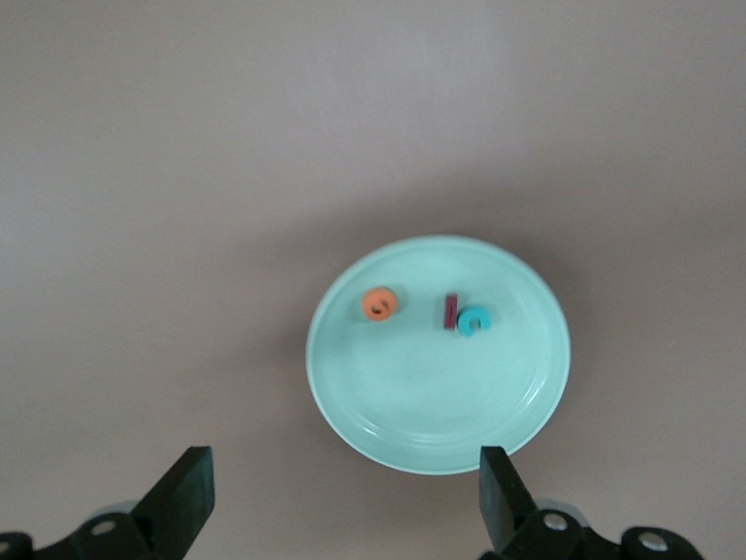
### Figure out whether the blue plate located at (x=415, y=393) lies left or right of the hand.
right

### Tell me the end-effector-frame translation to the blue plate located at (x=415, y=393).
Right: 4.2 cm, down: 4.4 cm, forward: 20.0 cm

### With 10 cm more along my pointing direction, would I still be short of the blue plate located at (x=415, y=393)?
Yep

